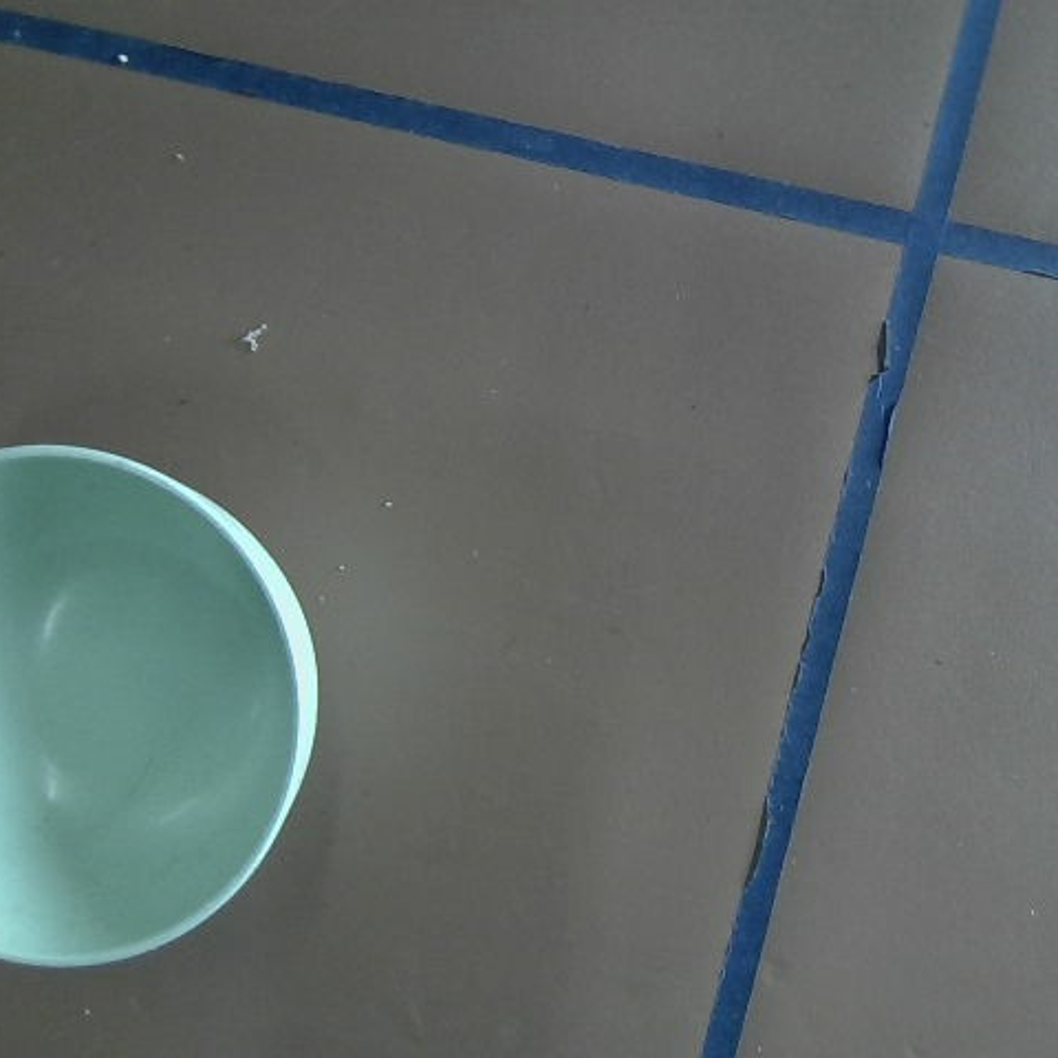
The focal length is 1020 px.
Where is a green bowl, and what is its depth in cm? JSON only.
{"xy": [126, 662], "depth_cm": 30.2}
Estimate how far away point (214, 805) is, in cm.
29.4
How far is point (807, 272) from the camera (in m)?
0.304
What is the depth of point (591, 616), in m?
0.311
